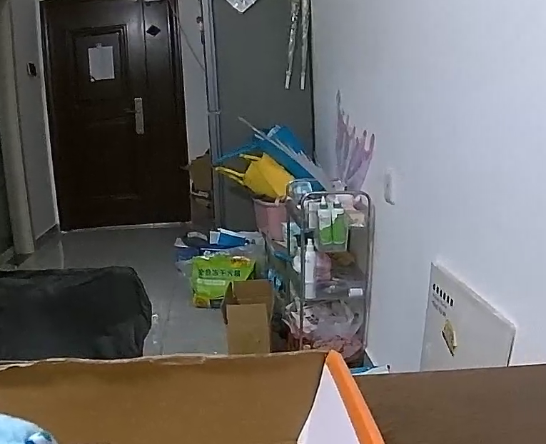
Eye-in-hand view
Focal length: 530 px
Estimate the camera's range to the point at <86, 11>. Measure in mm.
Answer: 4173 millimetres.
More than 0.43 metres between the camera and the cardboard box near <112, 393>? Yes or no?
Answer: No.
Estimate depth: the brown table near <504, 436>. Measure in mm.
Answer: 329 millimetres.
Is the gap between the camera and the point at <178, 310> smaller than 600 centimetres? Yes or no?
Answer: Yes.
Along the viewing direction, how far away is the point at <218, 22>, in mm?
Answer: 2680 millimetres.
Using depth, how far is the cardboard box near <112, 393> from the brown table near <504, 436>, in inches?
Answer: 10.6 inches.
